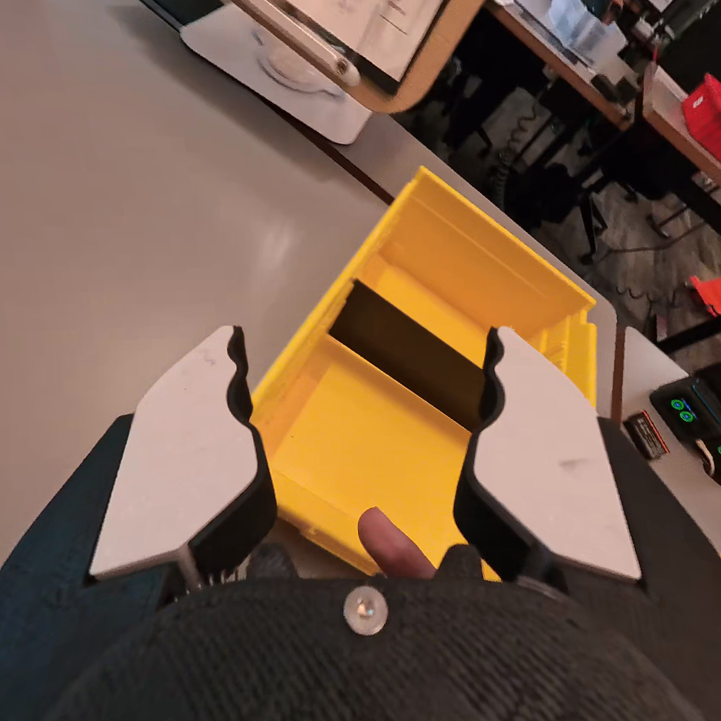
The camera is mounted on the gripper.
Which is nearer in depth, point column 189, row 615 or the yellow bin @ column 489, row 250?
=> Point column 189, row 615
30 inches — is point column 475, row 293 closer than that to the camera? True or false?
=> True
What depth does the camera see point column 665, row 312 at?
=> 93.4 inches
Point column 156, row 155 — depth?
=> 13.4 inches
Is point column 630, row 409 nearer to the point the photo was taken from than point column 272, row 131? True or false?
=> False
